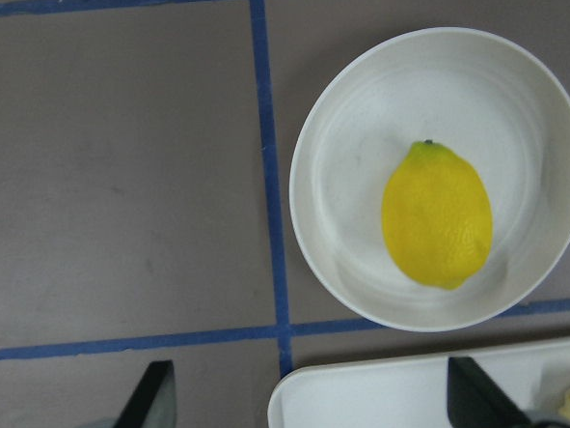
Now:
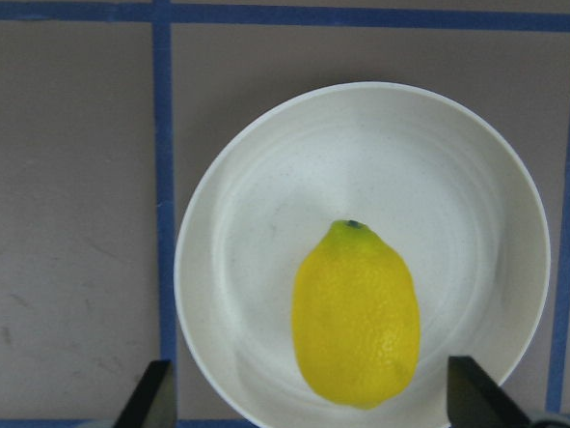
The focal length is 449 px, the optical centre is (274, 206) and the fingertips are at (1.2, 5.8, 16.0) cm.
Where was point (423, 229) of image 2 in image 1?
[480, 148]
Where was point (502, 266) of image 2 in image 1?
[546, 174]
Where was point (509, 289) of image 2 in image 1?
[553, 192]
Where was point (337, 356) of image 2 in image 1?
[430, 241]
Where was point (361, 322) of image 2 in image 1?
[448, 211]
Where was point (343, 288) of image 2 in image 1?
[431, 187]
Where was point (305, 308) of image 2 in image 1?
[399, 210]
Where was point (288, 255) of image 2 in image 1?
[371, 180]
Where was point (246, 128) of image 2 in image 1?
[338, 76]
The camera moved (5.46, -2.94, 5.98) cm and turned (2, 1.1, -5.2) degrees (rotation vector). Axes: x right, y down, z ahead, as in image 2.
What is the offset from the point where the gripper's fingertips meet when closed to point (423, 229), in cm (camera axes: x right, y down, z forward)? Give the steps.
Match in image 1: (480, 148)
Lens distortion: small
Without the rotation = (480, 148) rotated by (-2, -1.1, 5.2) degrees = (473, 183)
Shift in x = 473 - 423 = 50 px
Pixels from centre = 473 - 274 = 199 px
Depth = (focal length * move right - pixels from centre * move ahead) / shift = (449 * 5.46 - 199 * 5.98) / 50 = (2451.54 - 1190.02) / 50 = 1261.52 / 50 = 25.2 cm
Right of the camera = (x - centre x) * depth / focal length = (423 - 274) * 25.2 / 449 = 8.4 cm
Down from the camera = (y - centre y) * depth / focal length = (229 - 206) * 25.2 / 449 = 1.3 cm
Offset = (right, down, depth) - fingertips = (8.4, 1.3, 25.2) - (1.2, 5.8, 16.0) = (7.2, -4.5, 9.2) cm
If I closed now, would that point be between the fingertips? no
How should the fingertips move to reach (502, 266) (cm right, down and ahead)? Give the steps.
Match in image 1: (546, 174)
Lens distortion: small
Without the rotation = (546, 174) rotated by (-2, -1.1, 5.2) degrees = (535, 214)
Shift in y = 214 - 266 = -52 px
Pixels from centre = 214 - 206 = 8 px
Depth = (focal length * move down - pixels from centre * move ahead) / shift = (449 * (-2.94) - 8 * 5.98) / (-52) = (-1320.06 - 47.84) / (-52) = -1367.9 / (-52) = 26.3 cm
Right of the camera = (x - centre x) * depth / focal length = (502 - 274) * 26.3 / 449 = 13.4 cm
Down from the camera = (y - centre y) * depth / focal length = (266 - 206) * 26.3 / 449 = 3.5 cm
Offset = (right, down, depth) - fingertips = (13.4, 3.5, 26.3) - (1.2, 5.8, 16.0) = (12.2, -2.3, 10.3) cm
If I closed now, would that point be between the fingertips? no
